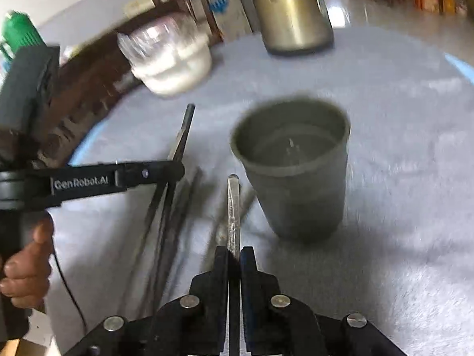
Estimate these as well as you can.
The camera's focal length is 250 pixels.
<question>How far into the scene is the cup at column 290, row 145, counting from the camera?
A) 4 inches B) 2 inches C) 1 inch D) 8 inches</question>
<answer>D) 8 inches</answer>
<question>Roughly how long would you say the cup at column 290, row 145 is?
A) 1 inch B) 2 inches C) 9 inches D) 5 inches</question>
<answer>D) 5 inches</answer>
